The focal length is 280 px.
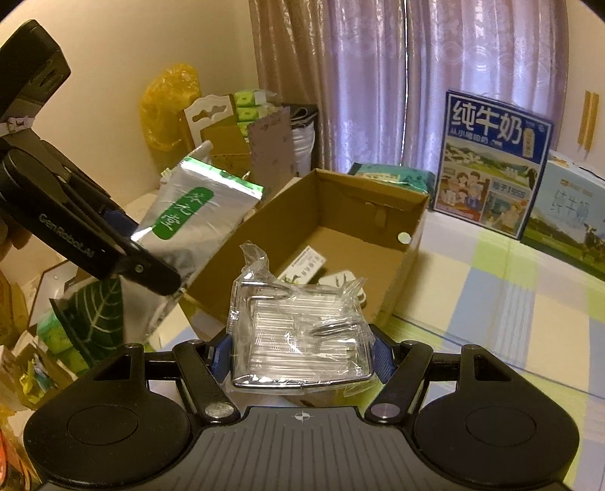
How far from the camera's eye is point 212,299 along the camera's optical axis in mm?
361

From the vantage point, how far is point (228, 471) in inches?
1.52

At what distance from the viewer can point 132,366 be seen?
0.069 m

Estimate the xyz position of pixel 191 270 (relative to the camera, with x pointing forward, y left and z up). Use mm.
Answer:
(187, 76, -7)

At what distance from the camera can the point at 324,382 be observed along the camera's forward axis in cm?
10.9

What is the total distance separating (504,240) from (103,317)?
67.0cm

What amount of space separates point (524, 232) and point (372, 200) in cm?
35.9

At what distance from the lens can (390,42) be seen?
1063mm

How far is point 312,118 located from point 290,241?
49.14 inches

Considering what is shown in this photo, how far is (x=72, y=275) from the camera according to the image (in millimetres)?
848

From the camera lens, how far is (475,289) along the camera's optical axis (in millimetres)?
411

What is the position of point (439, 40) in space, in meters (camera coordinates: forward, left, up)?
(0.924, -0.661, 1.060)

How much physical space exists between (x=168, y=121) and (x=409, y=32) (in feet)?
4.218

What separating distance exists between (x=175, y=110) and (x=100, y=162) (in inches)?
19.05

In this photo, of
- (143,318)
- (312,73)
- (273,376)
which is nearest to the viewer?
(273,376)

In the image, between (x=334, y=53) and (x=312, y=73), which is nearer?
(x=334, y=53)

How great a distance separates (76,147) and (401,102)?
167.9cm

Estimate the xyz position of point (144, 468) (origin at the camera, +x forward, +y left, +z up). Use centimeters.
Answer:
(3.5, 2.9, -3.8)

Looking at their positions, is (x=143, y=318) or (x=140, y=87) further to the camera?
(x=140, y=87)

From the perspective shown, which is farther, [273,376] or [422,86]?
[422,86]

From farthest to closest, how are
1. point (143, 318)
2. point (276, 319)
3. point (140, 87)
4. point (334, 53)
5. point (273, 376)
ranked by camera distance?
1. point (334, 53)
2. point (140, 87)
3. point (143, 318)
4. point (276, 319)
5. point (273, 376)

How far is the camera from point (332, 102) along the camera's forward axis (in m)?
1.431

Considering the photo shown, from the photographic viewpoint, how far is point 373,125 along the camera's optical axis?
145.0cm
